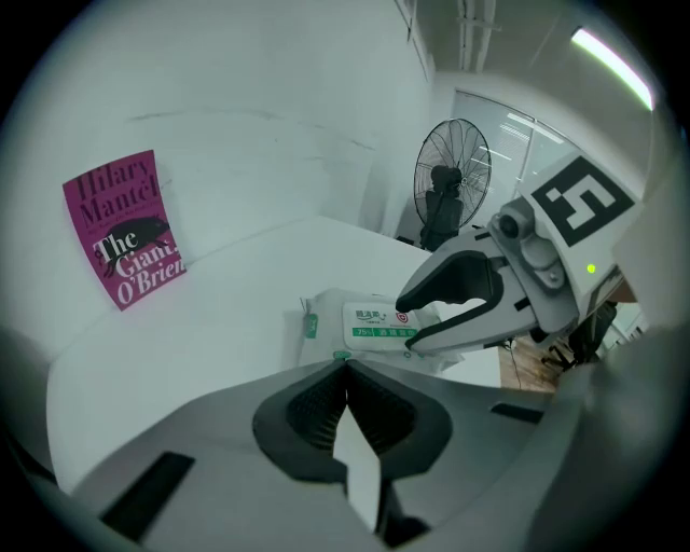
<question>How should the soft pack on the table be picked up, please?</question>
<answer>Grip it gently, without squeezing hard.</answer>
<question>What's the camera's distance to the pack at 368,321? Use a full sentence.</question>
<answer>The depth of the pack at 368,321 is 18.1 centimetres.</answer>
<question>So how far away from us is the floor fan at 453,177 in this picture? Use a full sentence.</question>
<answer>In camera coordinates, the floor fan at 453,177 has a depth of 87.6 centimetres.</answer>
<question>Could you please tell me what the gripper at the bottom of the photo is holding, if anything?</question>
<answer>Nothing; its jaws look empty.</answer>
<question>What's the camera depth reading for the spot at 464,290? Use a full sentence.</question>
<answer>The z-distance from the camera to the spot at 464,290 is 14.3 centimetres.</answer>
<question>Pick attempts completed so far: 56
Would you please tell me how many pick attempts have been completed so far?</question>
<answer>So far, 56 pick attempts have been completed.</answer>
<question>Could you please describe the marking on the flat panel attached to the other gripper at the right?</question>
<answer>It has a black and white square marker made of blocky shapes.</answer>
